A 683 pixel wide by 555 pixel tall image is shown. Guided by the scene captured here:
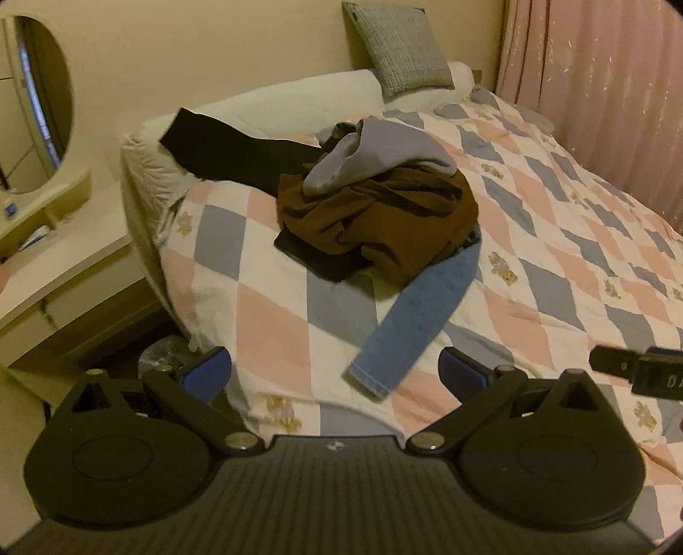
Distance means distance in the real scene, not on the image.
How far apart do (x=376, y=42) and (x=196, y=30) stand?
63.3 centimetres

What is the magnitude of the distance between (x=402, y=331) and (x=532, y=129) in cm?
111.7

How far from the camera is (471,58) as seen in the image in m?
1.412

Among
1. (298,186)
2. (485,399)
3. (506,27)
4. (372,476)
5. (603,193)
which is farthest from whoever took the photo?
(506,27)

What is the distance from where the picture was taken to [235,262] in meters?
0.580

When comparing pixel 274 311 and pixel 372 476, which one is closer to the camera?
pixel 372 476

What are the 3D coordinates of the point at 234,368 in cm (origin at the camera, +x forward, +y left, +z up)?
(49.3, 16.7, -15.8)

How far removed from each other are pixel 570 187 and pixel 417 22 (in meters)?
0.889

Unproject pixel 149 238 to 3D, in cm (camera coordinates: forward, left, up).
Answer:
(89.9, 60.0, 11.1)

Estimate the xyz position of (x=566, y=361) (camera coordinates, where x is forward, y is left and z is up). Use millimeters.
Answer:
(513, -476, -183)

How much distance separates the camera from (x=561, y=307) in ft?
1.940

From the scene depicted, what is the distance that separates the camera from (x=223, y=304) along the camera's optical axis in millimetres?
547

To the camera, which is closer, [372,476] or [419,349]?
[372,476]

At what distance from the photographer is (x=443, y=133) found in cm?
93.1

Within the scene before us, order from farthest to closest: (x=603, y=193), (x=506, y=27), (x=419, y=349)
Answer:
(x=506, y=27) → (x=603, y=193) → (x=419, y=349)

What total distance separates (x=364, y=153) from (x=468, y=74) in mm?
1244

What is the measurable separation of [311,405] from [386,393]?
0.385 ft

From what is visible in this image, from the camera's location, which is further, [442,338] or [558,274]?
[558,274]

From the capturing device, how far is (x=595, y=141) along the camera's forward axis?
127.9 centimetres

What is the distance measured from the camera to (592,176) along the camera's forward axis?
0.973m

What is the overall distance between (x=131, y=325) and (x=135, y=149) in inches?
25.94

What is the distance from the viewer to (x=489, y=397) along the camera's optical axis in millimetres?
75

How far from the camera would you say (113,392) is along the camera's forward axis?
68mm
